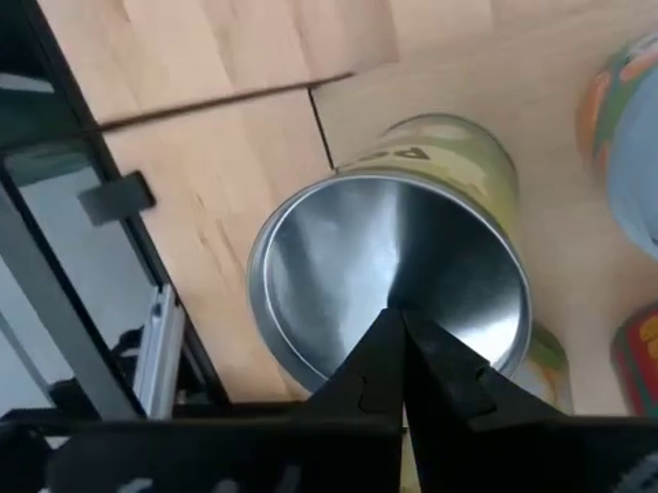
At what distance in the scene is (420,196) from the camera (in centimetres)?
9.2

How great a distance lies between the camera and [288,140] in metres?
0.251

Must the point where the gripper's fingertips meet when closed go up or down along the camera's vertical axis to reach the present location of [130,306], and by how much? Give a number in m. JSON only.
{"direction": "down", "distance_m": 0.026}

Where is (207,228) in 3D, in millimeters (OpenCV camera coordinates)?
(-78, -12, 296)

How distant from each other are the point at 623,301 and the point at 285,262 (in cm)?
15.7

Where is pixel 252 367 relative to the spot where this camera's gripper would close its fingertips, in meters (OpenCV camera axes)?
(-0.076, 0.072, 0.230)

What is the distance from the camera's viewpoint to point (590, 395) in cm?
20.3

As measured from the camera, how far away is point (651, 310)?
0.175 meters

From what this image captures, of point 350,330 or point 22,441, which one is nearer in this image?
point 350,330

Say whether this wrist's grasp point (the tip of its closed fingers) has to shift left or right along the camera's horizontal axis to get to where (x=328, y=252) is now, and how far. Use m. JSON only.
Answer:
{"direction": "left", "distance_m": 0.019}

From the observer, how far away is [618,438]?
3.3 cm

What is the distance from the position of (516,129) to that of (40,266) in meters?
0.243

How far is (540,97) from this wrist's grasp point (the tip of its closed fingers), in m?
0.110

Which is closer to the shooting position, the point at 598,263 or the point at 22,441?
the point at 598,263

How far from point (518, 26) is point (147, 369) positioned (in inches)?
11.69

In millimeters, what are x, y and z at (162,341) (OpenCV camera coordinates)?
(-115, 66, 317)

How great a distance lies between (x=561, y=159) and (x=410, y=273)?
0.353 feet

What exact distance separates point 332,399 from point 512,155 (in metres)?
0.142

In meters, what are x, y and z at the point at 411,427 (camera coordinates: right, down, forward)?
(0.017, 0.037, 0.088)

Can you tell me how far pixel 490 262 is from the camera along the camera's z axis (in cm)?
9.3

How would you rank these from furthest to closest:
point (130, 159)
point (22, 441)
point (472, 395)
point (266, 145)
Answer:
point (22, 441) > point (130, 159) > point (266, 145) > point (472, 395)

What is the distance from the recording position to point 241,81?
0.806 ft

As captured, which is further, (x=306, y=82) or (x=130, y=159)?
(x=130, y=159)

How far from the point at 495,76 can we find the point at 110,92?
0.227m

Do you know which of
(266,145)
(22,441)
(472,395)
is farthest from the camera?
(22,441)

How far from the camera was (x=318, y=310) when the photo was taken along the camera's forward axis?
10.7cm

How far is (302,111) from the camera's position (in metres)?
0.241
